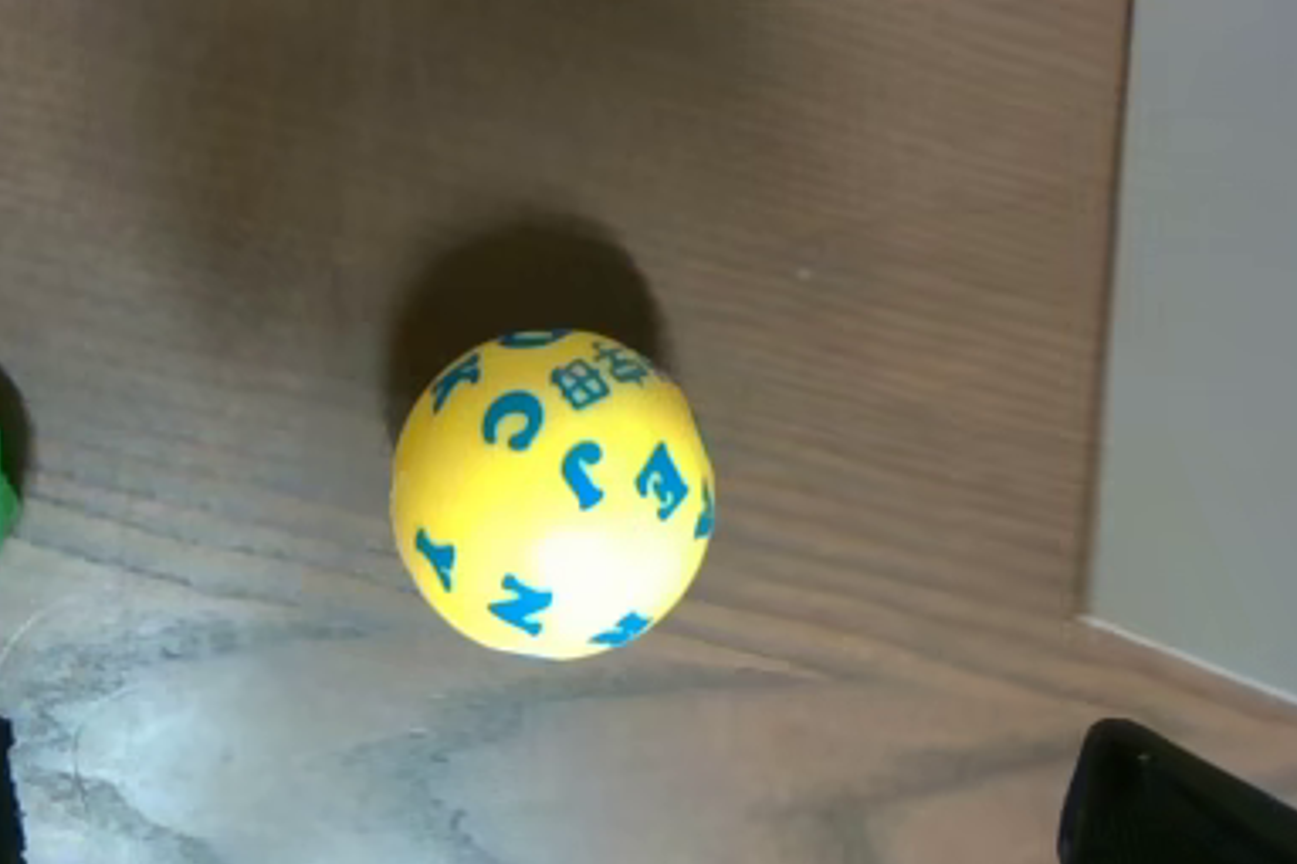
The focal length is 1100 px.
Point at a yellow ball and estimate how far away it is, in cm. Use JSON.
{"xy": [553, 472], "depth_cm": 19.6}
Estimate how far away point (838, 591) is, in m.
0.277
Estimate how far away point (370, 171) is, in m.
0.247
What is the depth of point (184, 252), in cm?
24.1
